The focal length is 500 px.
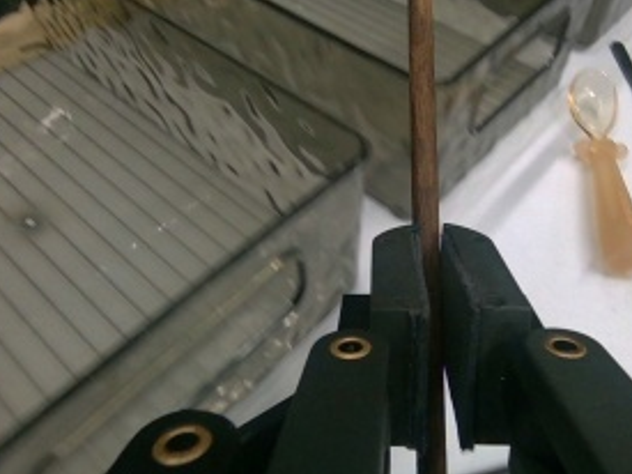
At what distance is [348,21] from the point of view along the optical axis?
1.073 ft

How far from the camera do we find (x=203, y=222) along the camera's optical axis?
0.232 meters

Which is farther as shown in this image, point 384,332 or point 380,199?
point 380,199

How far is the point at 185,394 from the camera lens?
148 mm

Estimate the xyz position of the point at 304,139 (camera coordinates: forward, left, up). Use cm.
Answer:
(17.7, 0.3, 3.4)

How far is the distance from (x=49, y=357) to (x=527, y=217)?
0.208 m

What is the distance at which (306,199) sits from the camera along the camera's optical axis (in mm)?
140

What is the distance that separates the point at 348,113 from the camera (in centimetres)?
20.8

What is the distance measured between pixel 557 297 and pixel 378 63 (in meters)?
0.121

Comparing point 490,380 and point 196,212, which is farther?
point 196,212

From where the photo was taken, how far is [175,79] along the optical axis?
22.1cm

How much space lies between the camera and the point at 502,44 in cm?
18.4

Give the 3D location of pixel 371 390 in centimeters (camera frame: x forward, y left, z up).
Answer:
(6.0, -0.7, -1.9)

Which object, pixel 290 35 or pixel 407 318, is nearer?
pixel 407 318

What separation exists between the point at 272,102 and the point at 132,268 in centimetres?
9.5

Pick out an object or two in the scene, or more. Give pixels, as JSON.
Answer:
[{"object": "brown chopstick", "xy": [424, 109]}]

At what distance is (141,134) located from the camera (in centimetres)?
26.6

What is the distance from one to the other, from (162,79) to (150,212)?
6.0 cm
